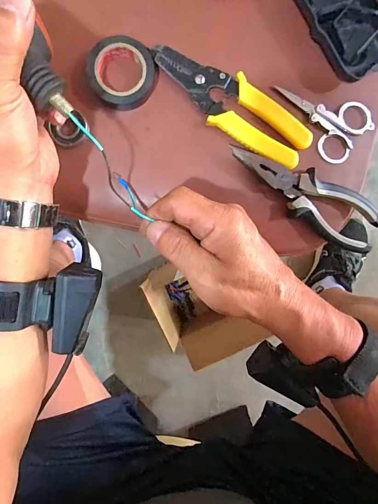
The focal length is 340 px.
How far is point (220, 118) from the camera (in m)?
0.302
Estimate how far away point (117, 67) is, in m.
0.292
